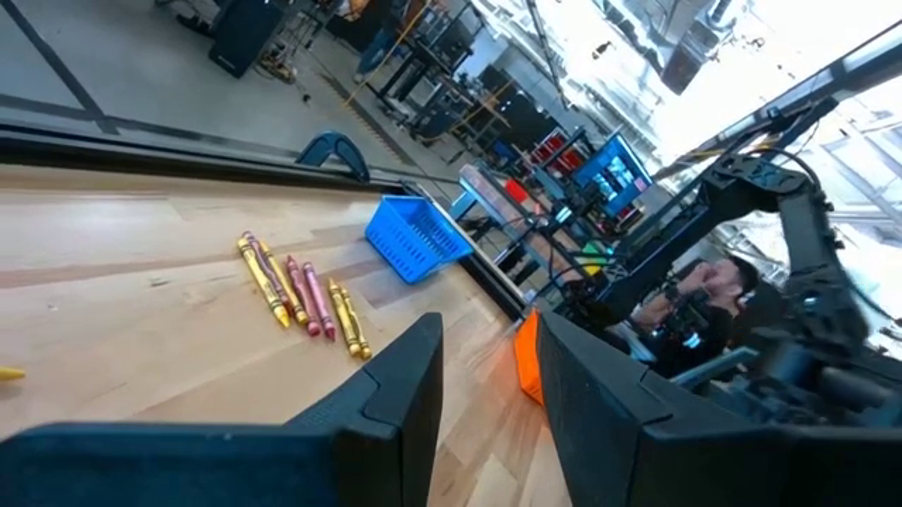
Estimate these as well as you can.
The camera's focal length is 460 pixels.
The spot occupied by the blue basket at x=412, y=234 is where the yellow crayon at x=245, y=248 needs to end up; what move in the camera's left/right, up/down and forward/back directions gets it there?
Options: left: 12.3 centimeters; down: 2.0 centimeters; forward: 16.9 centimeters | left: 12.3 centimeters; up: 2.0 centimeters; forward: 16.9 centimeters | right: 12.3 centimeters; down: 2.0 centimeters; forward: 16.9 centimeters | right: 12.3 centimeters; up: 2.0 centimeters; forward: 16.9 centimeters
=> right: 12.3 centimeters; up: 2.0 centimeters; forward: 16.9 centimeters
gripper close to the red crayon at x=289, y=262: should it move right or left to line up?
Options: left | right
=> left
Is 50 centimeters of forward travel too little to carry the fingertips to the point where they line up with the red crayon at x=289, y=262?
Options: No | Yes
=> No
